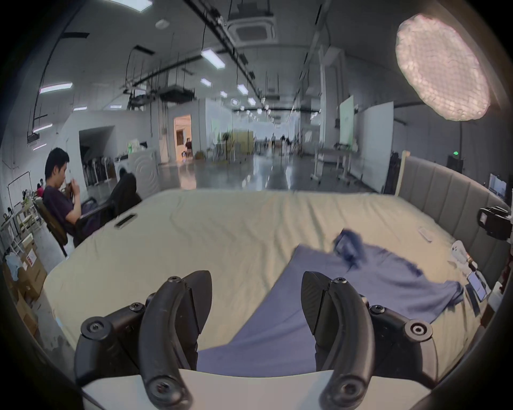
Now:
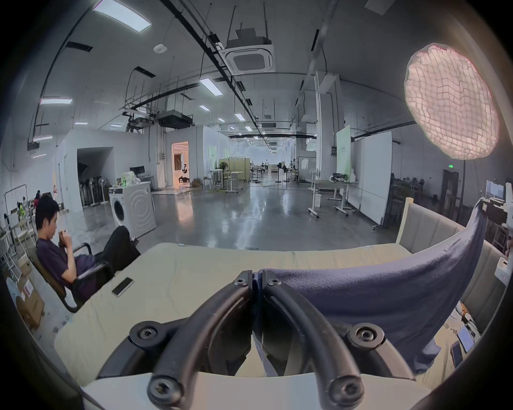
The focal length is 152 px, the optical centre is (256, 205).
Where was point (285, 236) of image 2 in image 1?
hidden
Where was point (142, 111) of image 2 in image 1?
[142, 88]
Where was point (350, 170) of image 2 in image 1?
[353, 140]
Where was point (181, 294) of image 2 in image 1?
[183, 219]
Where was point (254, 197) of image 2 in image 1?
[257, 168]
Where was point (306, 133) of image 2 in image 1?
[311, 107]
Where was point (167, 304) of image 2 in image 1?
[168, 227]
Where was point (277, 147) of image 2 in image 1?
[281, 122]
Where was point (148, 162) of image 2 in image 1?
[151, 138]
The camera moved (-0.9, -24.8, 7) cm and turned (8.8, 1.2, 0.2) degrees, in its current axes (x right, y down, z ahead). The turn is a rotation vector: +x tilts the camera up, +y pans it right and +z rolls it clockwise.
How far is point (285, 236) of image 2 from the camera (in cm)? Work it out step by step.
Match in image 1: hidden, so can't triangulate
Estimated depth ≈ 220.8 cm
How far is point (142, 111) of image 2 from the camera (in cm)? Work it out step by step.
Match in image 1: (142, 88)
Lens distortion: too large to triangulate
Estimated depth ≈ 454.8 cm
